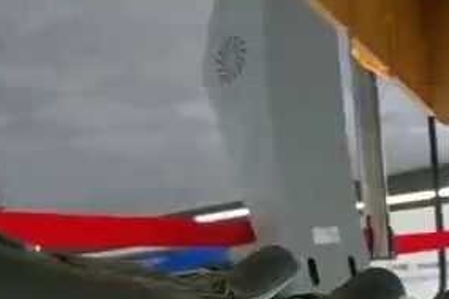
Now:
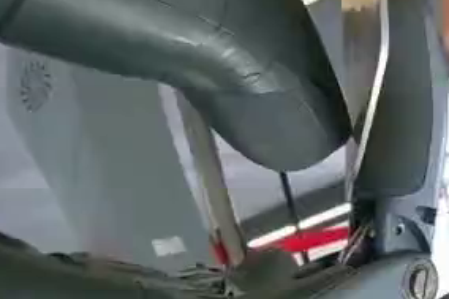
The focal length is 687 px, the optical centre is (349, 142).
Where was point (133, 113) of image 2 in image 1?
[314, 99]
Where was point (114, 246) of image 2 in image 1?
[276, 225]
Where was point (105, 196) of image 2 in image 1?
[277, 178]
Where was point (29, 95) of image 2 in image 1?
[224, 67]
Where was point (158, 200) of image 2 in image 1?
[323, 187]
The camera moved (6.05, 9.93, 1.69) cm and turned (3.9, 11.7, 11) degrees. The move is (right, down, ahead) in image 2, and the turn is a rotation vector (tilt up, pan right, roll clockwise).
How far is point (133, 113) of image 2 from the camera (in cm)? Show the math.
Same point in image 1: (314, 99)
Lens distortion: small
Corrected for the turn = (314, 99) rotated by (-3.9, -11.7, -11) degrees = (167, 167)
Parallax in y = 167 - 113 = 54 px
Pixels from centre = 167 - 142 = 25 px
Depth = (focal length · move down - pixels from centre · move ahead) / parallax = (687 · 9.93 - 25 · 1.69) / 54 = (6821.91 - 42.25) / 54 = 6779.66 / 54 = 125.5 cm
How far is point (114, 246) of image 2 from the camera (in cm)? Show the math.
Same point in image 1: (276, 225)
Lens distortion: small
Corrected for the turn = (276, 225) rotated by (-3.9, -11.7, -11) degrees = (151, 304)
Parallax in y = 304 - 246 = 58 px
Pixels from centre = 304 - 142 = 162 px
Depth = (focal length · move down - pixels from centre · move ahead) / parallax = (687 · 9.93 - 162 · 1.69) / 58 = (6821.91 - 273.78) / 58 = 6548.13 / 58 = 112.9 cm
